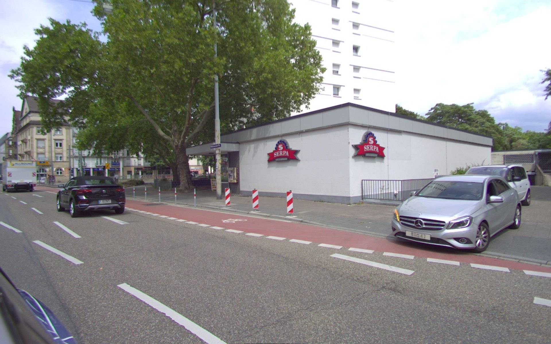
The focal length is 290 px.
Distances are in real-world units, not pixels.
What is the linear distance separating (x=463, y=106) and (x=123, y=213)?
70.5 metres

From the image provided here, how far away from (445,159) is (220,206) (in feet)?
52.4

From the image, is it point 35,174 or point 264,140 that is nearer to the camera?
point 264,140

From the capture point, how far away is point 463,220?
5678mm

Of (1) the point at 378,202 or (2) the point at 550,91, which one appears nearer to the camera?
(1) the point at 378,202

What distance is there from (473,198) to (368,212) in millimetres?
4444

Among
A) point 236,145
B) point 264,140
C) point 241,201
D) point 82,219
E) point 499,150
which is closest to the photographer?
point 82,219

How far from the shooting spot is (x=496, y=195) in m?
6.24

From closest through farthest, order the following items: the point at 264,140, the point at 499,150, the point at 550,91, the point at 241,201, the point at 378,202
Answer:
the point at 378,202
the point at 241,201
the point at 264,140
the point at 550,91
the point at 499,150

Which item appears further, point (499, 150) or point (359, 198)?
point (499, 150)

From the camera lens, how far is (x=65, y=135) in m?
78.6

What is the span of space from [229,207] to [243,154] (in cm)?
718

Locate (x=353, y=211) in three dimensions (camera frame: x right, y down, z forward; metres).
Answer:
(3.03, 1.45, 10.59)

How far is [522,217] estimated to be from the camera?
7.43 metres

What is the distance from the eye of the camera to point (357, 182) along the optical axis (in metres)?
13.0

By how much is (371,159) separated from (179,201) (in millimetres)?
10552

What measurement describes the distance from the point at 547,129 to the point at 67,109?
83.8 meters

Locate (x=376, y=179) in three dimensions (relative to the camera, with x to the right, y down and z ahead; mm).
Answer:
(5140, 395, 14041)

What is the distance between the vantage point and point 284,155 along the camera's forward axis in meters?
16.1

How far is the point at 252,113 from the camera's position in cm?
2467

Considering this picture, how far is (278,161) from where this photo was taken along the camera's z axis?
16616 mm

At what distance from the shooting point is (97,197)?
9501 mm

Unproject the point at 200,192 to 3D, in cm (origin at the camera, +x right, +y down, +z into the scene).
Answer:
(-549, 159, 2221)
